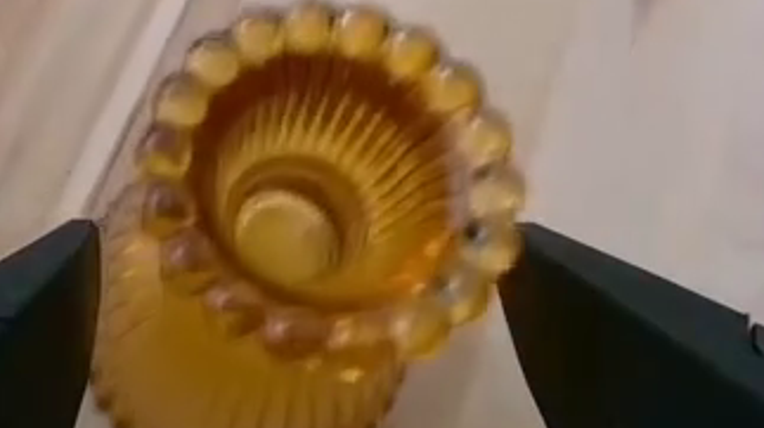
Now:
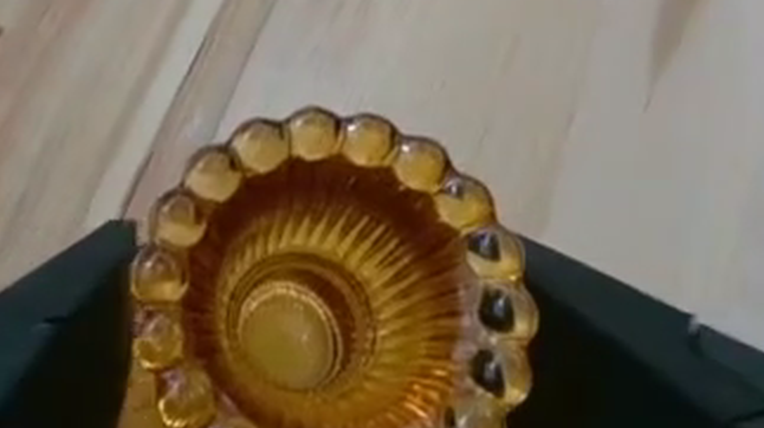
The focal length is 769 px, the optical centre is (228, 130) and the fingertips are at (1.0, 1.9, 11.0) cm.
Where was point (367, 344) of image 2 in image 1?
[361, 240]
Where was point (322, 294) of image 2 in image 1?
[318, 201]
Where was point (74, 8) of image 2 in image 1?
out of view
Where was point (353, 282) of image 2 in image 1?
[347, 185]
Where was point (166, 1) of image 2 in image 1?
out of view
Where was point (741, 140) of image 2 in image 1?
[720, 91]
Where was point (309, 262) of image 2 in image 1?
[305, 166]
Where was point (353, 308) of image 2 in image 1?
[348, 211]
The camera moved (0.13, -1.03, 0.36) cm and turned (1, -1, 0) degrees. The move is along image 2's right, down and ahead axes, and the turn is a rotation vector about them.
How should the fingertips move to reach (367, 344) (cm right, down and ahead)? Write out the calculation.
Same point in image 1: (361, 240)
Lens distortion: small
Corrected for the turn = (361, 240) rotated by (-1, 1, 0) degrees = (375, 254)
Shift in y = 254 - 344 = -90 px
Pixels from centre = 254 - 130 = 124 px
Depth = (focal length * move down - pixels from centre * move ahead) / shift = (769 * (-1.03) - 124 * 0.36) / (-90) = (-792.07 - 44.64) / (-90) = -836.71 / (-90) = 9.3 cm
Right of the camera = (x - centre x) * depth / focal length = (367 - 228) * 9.3 / 769 = 1.7 cm
Down from the camera = (y - centre y) * depth / focal length = (344 - 130) * 9.3 / 769 = 2.6 cm
From the fingertips = (right, down, depth) - fingertips = (1.7, 2.6, 9.3) - (1.0, 1.9, 11.0) = (0.7, 0.7, -1.7) cm
Between the fingers? yes
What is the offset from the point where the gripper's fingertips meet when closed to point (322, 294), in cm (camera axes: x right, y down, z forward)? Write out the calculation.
Same point in image 1: (318, 201)
Lens distortion: small
Corrected for the turn = (318, 201) rotated by (-1, 1, 0) degrees = (332, 215)
Shift in y = 215 - 294 = -79 px
Pixels from centre = 215 - 130 = 85 px
Depth = (focal length * move down - pixels from centre * move ahead) / shift = (769 * (-1.03) - 85 * 0.36) / (-79) = (-792.07 - 30.6) / (-79) = -822.67 / (-79) = 10.4 cm
Right of the camera = (x - centre x) * depth / focal length = (322 - 228) * 10.4 / 769 = 1.3 cm
Down from the camera = (y - centre y) * depth / focal length = (294 - 130) * 10.4 / 769 = 2.2 cm
From the fingertips = (right, down, depth) - fingertips = (1.3, 2.2, 10.4) - (1.0, 1.9, 11.0) = (0.3, 0.3, -0.6) cm
Between the fingers? yes
